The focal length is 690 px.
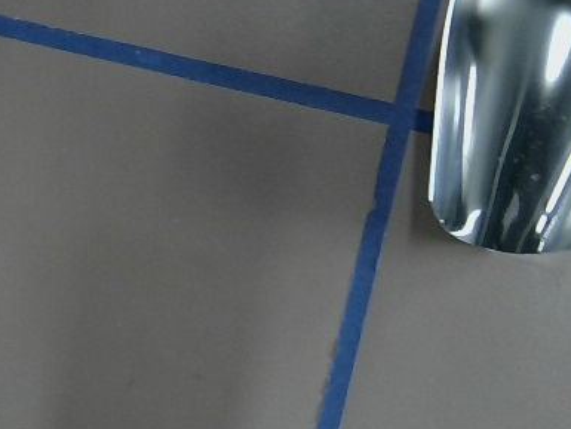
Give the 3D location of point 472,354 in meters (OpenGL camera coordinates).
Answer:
(0.083, -0.062, -0.317)

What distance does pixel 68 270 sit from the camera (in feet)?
1.048

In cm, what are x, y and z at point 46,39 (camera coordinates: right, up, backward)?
(-11.5, 8.4, -32.0)

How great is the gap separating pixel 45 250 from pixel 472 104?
0.672 feet

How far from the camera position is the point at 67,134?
1.048 feet

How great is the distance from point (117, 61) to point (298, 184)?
104mm

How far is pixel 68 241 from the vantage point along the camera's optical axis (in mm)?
319

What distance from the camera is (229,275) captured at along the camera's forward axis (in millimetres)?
319

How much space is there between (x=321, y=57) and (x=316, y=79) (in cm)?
1.1

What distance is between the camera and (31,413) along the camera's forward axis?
1.048 ft

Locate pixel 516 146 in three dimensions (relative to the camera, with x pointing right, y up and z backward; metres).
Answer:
(0.097, 0.029, -0.296)

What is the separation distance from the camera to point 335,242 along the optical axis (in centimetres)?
31.8

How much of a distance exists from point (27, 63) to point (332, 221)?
164 millimetres

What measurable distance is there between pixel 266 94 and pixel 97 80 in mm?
81

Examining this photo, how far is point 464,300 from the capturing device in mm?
317

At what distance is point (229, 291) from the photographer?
1.045ft

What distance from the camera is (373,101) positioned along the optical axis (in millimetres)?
318

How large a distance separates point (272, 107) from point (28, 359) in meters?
0.166
